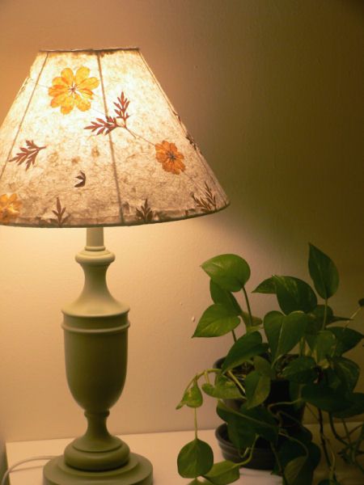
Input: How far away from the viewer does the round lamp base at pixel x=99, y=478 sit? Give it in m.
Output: 1.63 m.
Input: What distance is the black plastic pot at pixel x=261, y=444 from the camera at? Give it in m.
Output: 1.67 m.
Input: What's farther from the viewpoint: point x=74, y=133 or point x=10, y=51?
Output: Point x=10, y=51.
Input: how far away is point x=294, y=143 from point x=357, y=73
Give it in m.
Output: 0.14 m.
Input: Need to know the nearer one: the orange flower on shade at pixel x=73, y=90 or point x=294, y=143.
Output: The orange flower on shade at pixel x=73, y=90.
